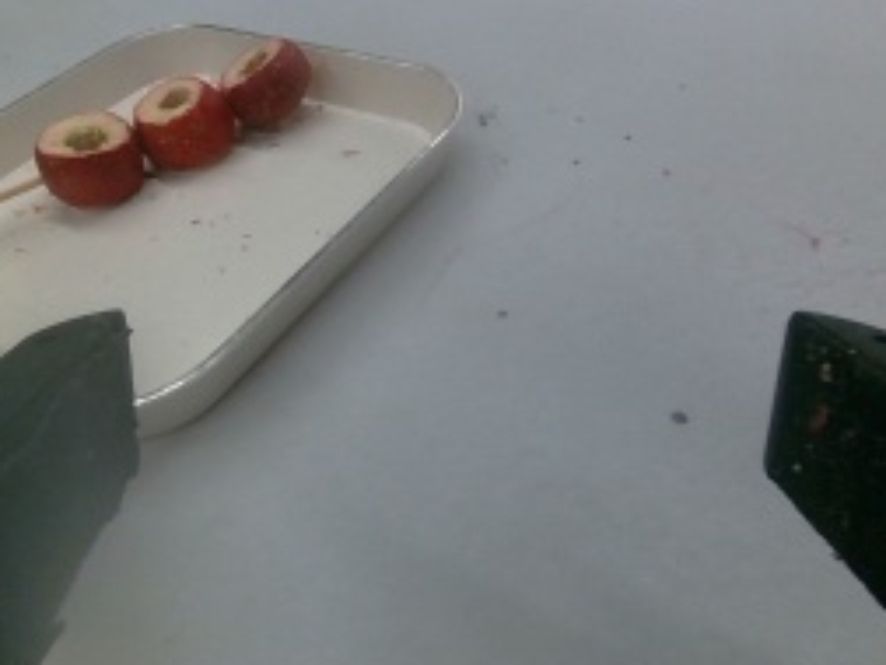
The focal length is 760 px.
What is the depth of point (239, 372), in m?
0.169
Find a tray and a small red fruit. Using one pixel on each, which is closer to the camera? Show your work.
Tray: at (236, 236), depth ~ 21.2 cm
Small red fruit: at (264, 78), depth ~ 23.6 cm
Depths: 21.2 < 23.6
Closer: tray
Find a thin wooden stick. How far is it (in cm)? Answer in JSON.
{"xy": [29, 183], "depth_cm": 24.7}
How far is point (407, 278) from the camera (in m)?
0.194
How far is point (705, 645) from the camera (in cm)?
11.9
